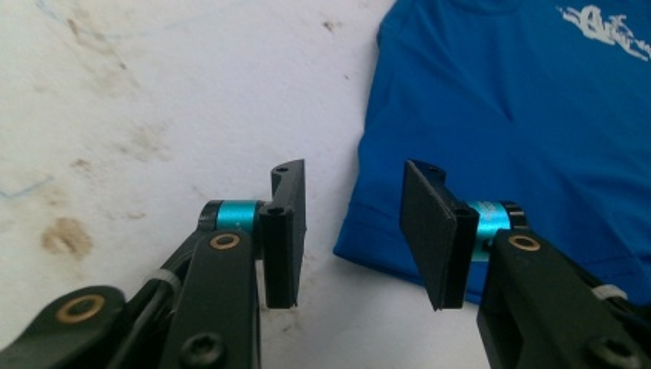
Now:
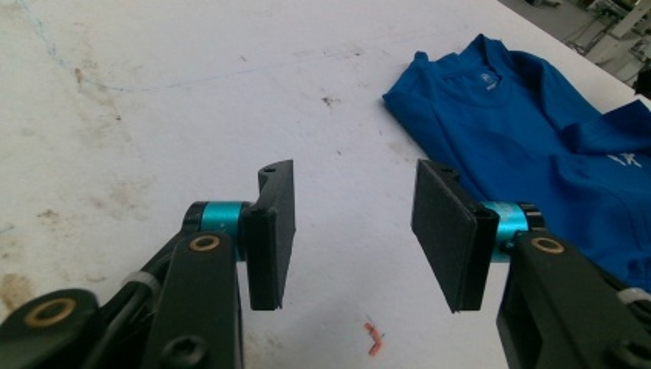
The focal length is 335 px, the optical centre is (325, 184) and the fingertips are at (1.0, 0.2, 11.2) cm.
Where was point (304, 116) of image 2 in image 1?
[306, 43]
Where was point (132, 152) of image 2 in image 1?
[144, 98]
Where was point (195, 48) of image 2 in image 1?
out of view
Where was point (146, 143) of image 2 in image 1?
[155, 88]
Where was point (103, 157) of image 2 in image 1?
[117, 105]
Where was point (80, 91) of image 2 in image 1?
[79, 42]
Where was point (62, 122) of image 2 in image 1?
[69, 75]
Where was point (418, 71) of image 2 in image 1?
out of view
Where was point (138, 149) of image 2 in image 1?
[149, 94]
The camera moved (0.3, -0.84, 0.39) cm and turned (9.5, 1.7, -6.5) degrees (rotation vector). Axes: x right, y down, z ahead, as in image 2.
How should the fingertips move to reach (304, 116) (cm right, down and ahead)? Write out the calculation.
Match in image 1: (306, 43)
Lens distortion: small
Without the rotation = (306, 43) rotated by (-9.5, -1.7, 6.5) degrees = (310, 103)
Shift in y = 103 − 116 = -13 px
Pixels from centre = 103 − 184 = -81 px
Depth = (focal length × move down − pixels from centre × move ahead) / shift = (335 × (-0.84) − (-81) × 0.39) / (-13) = (-281.4 − (-31.59)) / (-13) = -249.81 / (-13) = 19.2 cm
Right of the camera = (x − centre x) × depth / focal length = (304 − 325) × 19.2 / 335 = -1.2 cm
Down from the camera = (y − centre y) × depth / focal length = (116 − 184) × 19.2 / 335 = -3.9 cm
From the fingertips = (right, down, depth) − fingertips = (-1.2, -3.9, 19.2) − (1.0, 0.2, 11.2) = (-2.2, -4.1, 8.0) cm
Between the fingers? no
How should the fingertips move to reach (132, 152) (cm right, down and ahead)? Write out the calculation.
Match in image 1: (144, 98)
Lens distortion: small
Without the rotation = (144, 98) rotated by (-9.5, -1.7, 6.5) degrees = (145, 134)
Shift in y = 134 − 152 = -18 px
Pixels from centre = 134 − 184 = -50 px
Depth = (focal length × move down − pixels from centre × move ahead) / shift = (335 × (-0.84) − (-50) × 0.39) / (-18) = (-281.4 − (-19.5)) / (-18) = -261.9 / (-18) = 14.5 cm
Right of the camera = (x − centre x) × depth / focal length = (132 − 325) × 14.5 / 335 = -8.4 cm
Down from the camera = (y − centre y) × depth / focal length = (152 − 184) × 14.5 / 335 = -1.4 cm
From the fingertips = (right, down, depth) − fingertips = (-8.4, -1.4, 14.5) − (1.0, 0.2, 11.2) = (-9.4, -1.6, 3.3) cm
Between the fingers? no
